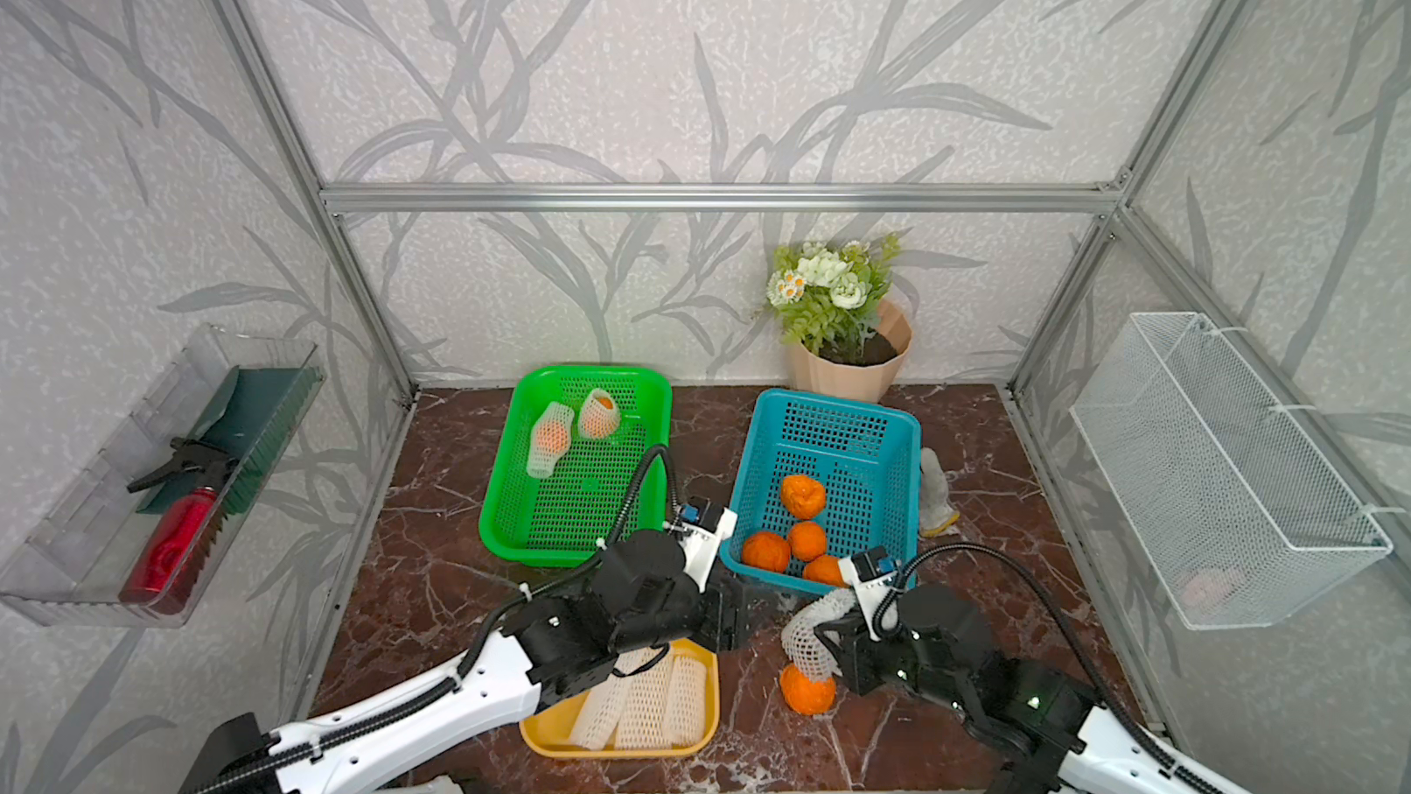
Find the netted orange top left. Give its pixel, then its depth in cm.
(552, 430), 106.9 cm
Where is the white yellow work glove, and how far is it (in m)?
(939, 514), 1.040 m
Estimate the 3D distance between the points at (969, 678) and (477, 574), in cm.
70.3
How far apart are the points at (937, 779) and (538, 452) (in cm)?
73.3
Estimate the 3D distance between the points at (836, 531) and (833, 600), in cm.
28.8
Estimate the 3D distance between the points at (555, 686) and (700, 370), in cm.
81.2
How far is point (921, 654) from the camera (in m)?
0.59
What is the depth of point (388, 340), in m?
1.16
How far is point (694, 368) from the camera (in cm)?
124.8
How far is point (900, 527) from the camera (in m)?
0.94
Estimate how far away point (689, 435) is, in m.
1.16
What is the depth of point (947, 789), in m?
0.80
